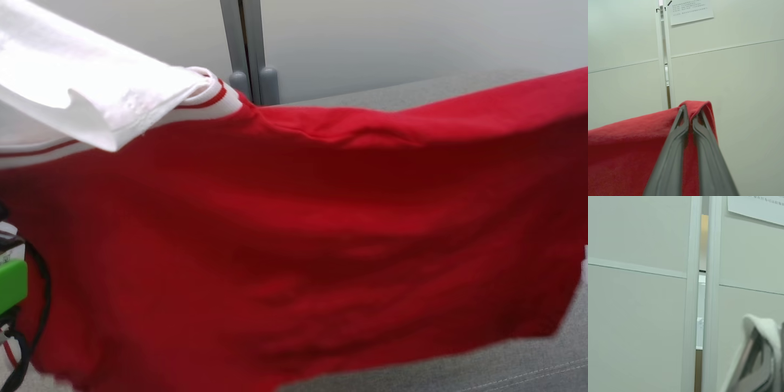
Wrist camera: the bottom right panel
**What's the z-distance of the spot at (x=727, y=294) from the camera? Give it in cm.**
Maybe 85.2 centimeters.

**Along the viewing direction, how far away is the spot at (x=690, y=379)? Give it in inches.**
Roughly 29.2 inches from the viewpoint.

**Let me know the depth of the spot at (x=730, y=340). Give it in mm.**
Approximately 805 millimeters.

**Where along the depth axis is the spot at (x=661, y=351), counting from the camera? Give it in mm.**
Roughly 746 millimeters from the viewpoint.

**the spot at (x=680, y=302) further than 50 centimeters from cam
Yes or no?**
yes

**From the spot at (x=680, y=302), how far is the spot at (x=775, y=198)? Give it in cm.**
About 49.4 centimeters, straight-line.

